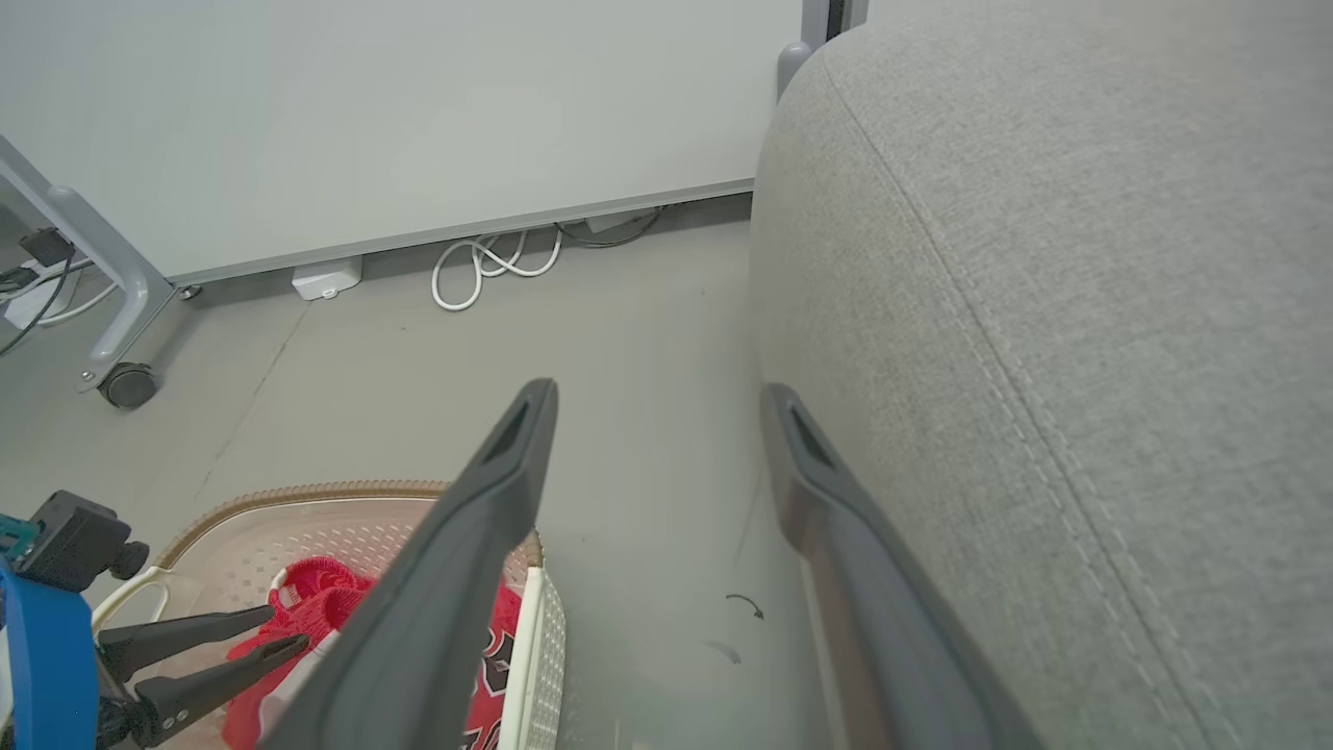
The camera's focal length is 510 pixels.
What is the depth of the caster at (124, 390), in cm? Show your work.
Physical size ~ 6.6 cm
Edges: (111, 403), (148, 367)
Size in the image = sqrt((148 - 111)**2 + (403 - 367)**2) = 52 px
Distance = focal length * physical size / size in the image = 510 * 6.6 / 52 = 64.7 cm
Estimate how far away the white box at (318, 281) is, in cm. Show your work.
Physical size ~ 9.7 cm
Edges: (293, 286), (360, 273)
Size in the image = sqrt((360 - 293)**2 + (286 - 273)**2) = 68 px
Distance = focal length * physical size / size in the image = 510 * 9.7 / 68 = 72.8 cm
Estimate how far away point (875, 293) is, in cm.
20.1
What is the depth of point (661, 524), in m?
0.48
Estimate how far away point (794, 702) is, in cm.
37.5
